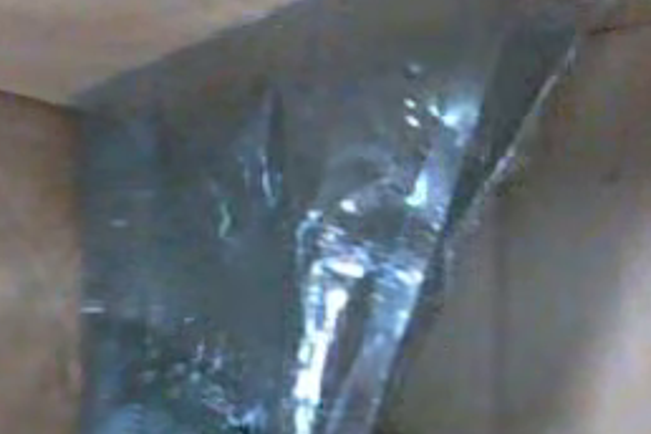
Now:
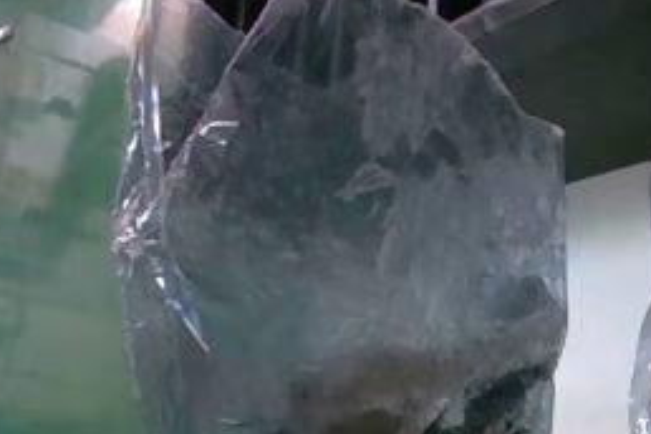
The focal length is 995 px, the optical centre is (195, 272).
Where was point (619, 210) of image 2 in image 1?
out of view
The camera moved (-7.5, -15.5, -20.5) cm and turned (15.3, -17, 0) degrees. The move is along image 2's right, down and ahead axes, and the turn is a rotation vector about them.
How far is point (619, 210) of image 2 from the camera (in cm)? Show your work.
Same point in image 1: out of view, so can't triangulate
Estimated depth ≈ 50.0 cm
